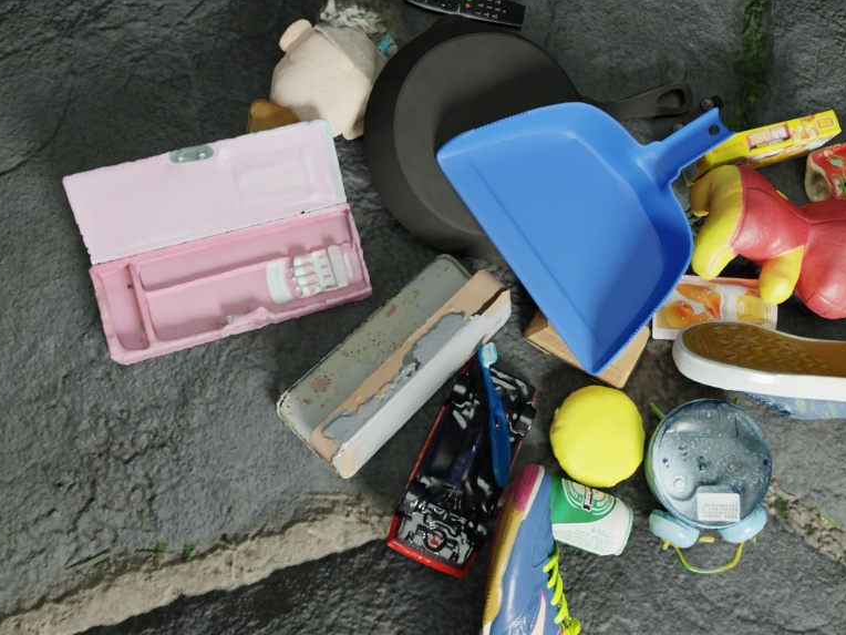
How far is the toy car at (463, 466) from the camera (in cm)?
90.6
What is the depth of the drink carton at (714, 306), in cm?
101.3
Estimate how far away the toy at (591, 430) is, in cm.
94.5
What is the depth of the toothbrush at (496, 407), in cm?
89.9
